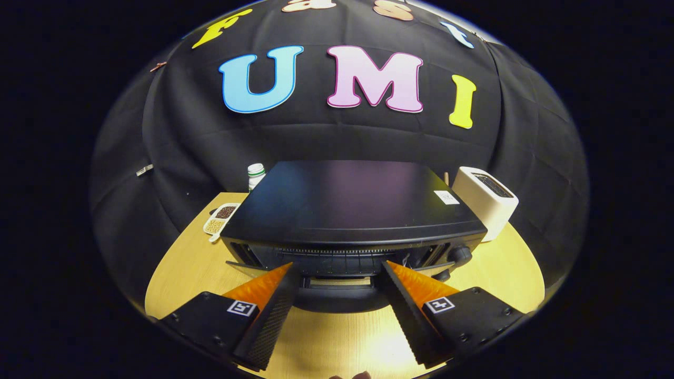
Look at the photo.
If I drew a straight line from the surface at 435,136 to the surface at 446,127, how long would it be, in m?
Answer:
Straight line: 0.075 m.
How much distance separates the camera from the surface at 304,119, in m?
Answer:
About 0.542 m.
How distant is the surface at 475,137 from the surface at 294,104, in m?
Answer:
Close to 0.829 m.
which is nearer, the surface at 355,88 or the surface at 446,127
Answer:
I'd say the surface at 355,88.
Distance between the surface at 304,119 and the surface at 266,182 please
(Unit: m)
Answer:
0.408 m or so.
